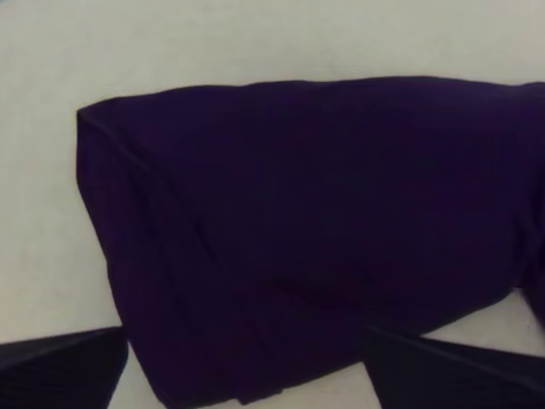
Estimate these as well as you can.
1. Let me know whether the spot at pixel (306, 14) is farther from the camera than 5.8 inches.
yes
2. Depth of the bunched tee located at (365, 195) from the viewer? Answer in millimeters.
roughly 210 millimeters
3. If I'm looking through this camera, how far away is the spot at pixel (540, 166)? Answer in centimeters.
roughly 20.8 centimeters
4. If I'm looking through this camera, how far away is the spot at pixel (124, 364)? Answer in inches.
roughly 3.9 inches
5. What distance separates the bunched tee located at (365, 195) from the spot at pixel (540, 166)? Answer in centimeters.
roughly 12.1 centimeters
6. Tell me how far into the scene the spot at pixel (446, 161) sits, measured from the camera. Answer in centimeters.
roughly 21.6 centimeters
